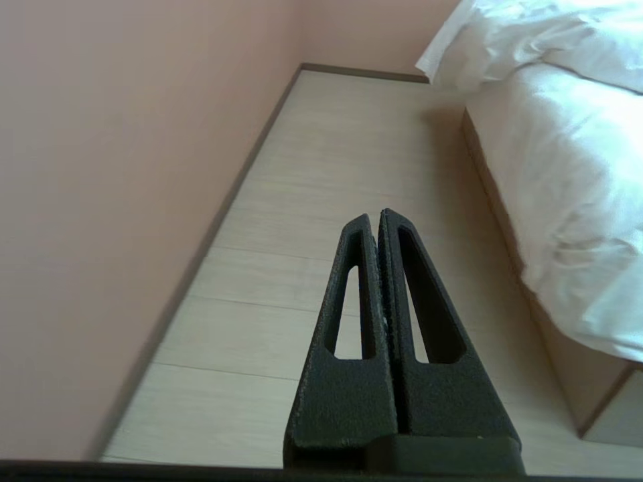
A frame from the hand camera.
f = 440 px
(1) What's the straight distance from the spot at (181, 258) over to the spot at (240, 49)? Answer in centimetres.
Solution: 67.0 centimetres.
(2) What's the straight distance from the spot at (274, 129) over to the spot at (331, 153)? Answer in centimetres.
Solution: 30.1 centimetres.
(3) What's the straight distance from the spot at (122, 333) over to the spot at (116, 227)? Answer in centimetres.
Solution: 19.8 centimetres.
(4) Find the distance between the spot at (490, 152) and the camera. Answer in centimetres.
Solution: 101.5 centimetres.
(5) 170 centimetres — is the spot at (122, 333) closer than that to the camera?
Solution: Yep.
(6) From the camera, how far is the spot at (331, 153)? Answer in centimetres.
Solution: 170.6 centimetres.
